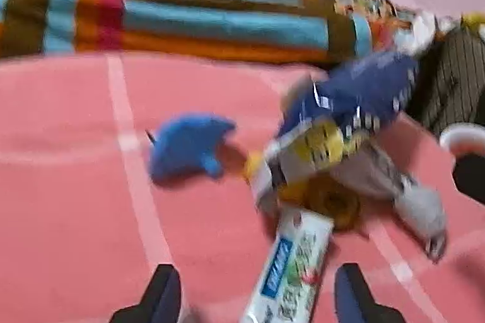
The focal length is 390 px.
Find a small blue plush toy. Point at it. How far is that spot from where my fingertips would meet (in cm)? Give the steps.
Where the fingertips would meet: pixel (253, 281), depth ~ 13.1 cm
Small blue plush toy: pixel (185, 146), depth ~ 16.8 cm
Forward = object depth - fingertip depth = 16.8 - 13.1 = 3.7 cm
Right of the fingertips ~ -3.0 cm
Down from the fingertips ~ -5.0 cm
Straight-line distance = sqrt(forward**2 + right**2 + down**2) = sqrt(3.7**2 + (-3.0)**2 + (-5.0)**2) = 6.9 cm
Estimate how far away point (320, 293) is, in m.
0.143
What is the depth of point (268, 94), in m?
0.248
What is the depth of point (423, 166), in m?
0.223
